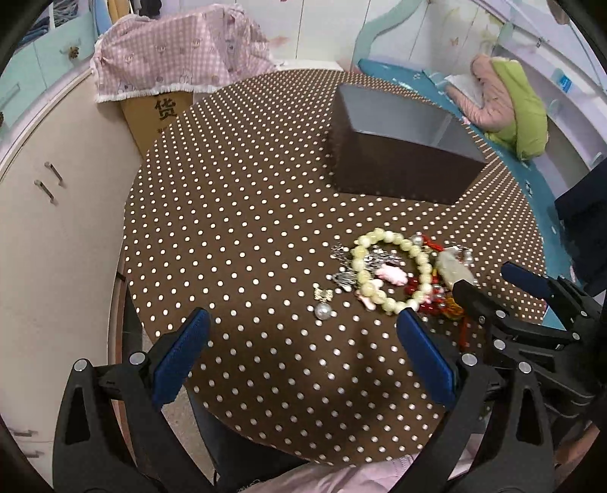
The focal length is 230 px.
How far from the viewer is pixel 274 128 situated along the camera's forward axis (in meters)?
0.243

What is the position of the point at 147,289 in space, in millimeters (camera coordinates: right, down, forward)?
(-118, 34, 146)

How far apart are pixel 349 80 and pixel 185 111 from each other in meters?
0.287

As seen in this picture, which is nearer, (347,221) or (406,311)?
(406,311)

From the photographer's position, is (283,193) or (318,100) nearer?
(283,193)

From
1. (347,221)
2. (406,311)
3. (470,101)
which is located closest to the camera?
(406,311)

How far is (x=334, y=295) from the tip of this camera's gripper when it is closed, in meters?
0.035

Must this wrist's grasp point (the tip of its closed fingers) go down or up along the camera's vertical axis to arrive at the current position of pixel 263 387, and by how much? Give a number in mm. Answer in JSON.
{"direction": "down", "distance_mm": 55}

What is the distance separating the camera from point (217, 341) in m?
0.136

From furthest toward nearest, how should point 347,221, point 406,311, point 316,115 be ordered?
point 316,115
point 347,221
point 406,311

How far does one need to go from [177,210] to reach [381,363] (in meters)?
0.201

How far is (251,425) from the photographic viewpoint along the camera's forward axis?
0.362 feet

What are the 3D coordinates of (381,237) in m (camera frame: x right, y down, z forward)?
(0.060, -0.005, 0.170)

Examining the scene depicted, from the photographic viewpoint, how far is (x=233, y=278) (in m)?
0.158

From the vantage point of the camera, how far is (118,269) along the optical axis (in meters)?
0.773

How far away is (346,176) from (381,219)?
47 millimetres

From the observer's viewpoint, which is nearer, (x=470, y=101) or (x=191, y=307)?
(x=191, y=307)

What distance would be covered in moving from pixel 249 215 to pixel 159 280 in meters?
0.089

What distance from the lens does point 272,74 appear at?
1.074 ft

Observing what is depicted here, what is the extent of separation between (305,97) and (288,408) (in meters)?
0.357

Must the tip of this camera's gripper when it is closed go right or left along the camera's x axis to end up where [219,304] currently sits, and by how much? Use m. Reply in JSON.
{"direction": "left", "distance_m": 0.057}

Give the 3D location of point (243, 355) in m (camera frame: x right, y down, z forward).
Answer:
(-0.038, 0.071, 0.133)

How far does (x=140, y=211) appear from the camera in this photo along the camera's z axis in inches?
6.96

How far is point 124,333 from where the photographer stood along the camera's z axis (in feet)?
2.350

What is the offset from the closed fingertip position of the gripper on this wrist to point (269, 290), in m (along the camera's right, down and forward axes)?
(-0.023, -0.003, 0.026)

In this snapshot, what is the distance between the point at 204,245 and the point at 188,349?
0.099 m

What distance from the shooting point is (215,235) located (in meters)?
0.173
